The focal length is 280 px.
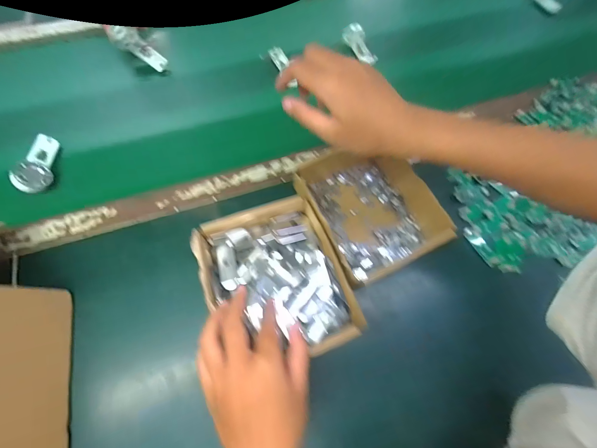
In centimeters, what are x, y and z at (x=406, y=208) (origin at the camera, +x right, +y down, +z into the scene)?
(15.0, -2.2, 39.1)

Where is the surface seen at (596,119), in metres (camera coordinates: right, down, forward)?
(0.467, -0.164, 0.439)

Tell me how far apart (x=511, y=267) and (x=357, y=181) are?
23.0cm

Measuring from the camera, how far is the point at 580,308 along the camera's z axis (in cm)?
26.5

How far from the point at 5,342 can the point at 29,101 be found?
0.683 metres

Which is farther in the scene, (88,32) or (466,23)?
(466,23)

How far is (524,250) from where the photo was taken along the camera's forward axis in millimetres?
372

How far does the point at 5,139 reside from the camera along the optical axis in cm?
67.0

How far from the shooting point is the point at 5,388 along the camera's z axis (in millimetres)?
259

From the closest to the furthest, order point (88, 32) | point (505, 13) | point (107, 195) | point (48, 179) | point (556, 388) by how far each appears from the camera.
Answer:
point (556, 388) < point (48, 179) < point (88, 32) < point (505, 13) < point (107, 195)

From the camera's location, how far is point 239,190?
40.3 centimetres

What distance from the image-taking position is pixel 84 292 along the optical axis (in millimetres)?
333

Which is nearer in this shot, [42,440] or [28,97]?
[42,440]

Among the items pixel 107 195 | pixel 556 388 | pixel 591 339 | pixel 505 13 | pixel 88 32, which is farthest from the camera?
pixel 107 195

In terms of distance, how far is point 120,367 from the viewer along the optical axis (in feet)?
1.019

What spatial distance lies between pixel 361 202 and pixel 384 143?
0.145 metres

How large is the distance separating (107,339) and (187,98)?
2.472 feet

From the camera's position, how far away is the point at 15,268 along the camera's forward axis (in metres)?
0.343

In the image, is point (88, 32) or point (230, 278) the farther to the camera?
point (88, 32)

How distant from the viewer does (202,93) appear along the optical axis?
0.867m

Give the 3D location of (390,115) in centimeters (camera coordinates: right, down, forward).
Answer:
(8.0, -9.4, 24.4)

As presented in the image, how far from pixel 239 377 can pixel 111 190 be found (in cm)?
87.3

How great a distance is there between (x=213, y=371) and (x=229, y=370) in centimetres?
1.6
